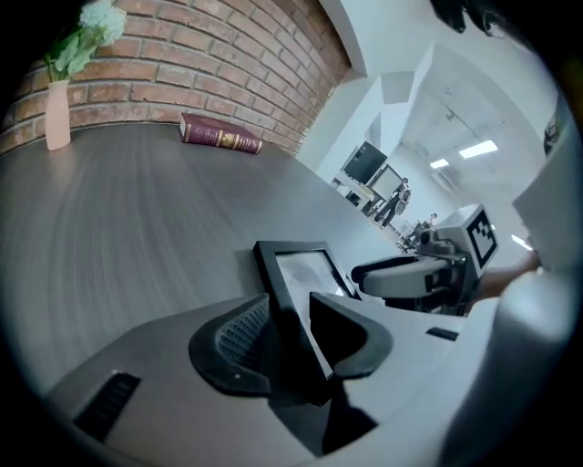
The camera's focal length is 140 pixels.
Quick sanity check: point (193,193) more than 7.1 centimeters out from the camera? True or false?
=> True.
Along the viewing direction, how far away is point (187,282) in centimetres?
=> Approximately 9.1 centimeters.
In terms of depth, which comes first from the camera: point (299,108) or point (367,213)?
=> That would be point (299,108).
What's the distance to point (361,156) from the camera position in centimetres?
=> The depth is 147.0 centimeters.
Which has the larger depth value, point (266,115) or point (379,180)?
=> I think point (379,180).
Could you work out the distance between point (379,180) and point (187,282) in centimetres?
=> It comes to 232.3 centimeters.
